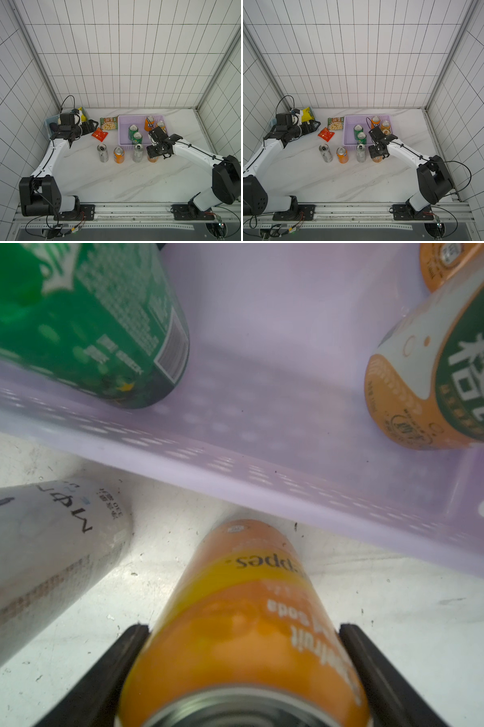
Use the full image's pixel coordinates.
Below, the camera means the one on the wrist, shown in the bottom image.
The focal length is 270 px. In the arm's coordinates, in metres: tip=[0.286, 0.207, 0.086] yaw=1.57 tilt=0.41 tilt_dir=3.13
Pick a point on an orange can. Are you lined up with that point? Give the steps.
Orange can: pixel (244, 619)
Spot straight below the gripper: (246, 566)
Offset right in the image ~ -0.001 m
Offset up in the image ~ 0.021 m, ignoring height (the point only appears below the landing spot because of the viewpoint)
Image right, in the arm's axes = (cos(yaw), sin(yaw)) = (cos(1.57), sin(1.57)) = (0.001, 1.000)
Image up, in the arm's axes = (-sin(yaw), cos(yaw)) = (-1.000, 0.001)
Move = offset right * image right + offset up * image up = -0.001 * (0.001, 1.000) + 0.021 * (-1.000, 0.001) = (-0.021, -0.001) m
Target = tip + move = (0.286, 0.207) + (-0.021, -0.001) = (0.265, 0.206) m
Length of the move = sqrt((-0.021)**2 + (-0.001)**2) = 0.021 m
Lined up (within 0.02 m)? 0.021 >= 0.02, so no
